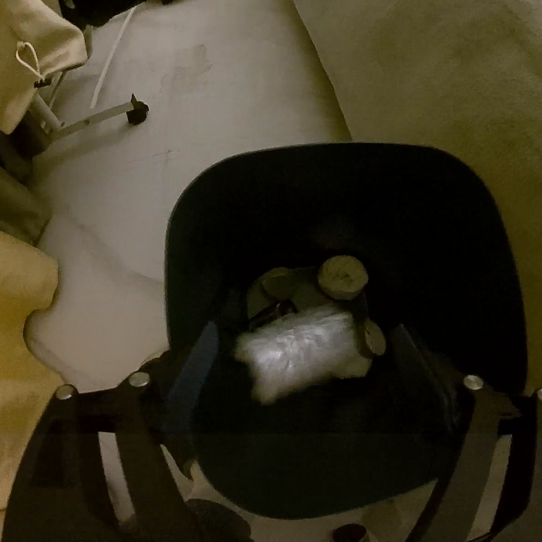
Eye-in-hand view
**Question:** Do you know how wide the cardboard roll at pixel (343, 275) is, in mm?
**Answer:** 65 mm.

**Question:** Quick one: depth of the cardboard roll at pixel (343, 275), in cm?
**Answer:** 38.4 cm.

